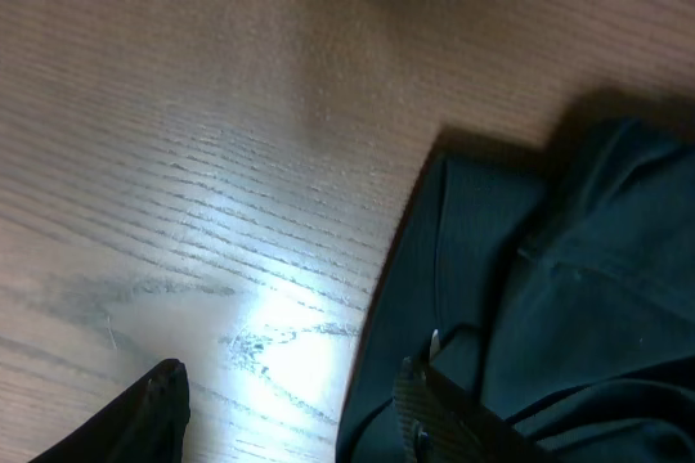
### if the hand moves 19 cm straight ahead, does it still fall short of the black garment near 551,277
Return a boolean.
False

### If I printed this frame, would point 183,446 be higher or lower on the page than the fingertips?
Lower

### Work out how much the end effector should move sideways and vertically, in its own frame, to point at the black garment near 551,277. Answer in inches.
right by 4.6, then down by 1.1

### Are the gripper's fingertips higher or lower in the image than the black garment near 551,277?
Lower

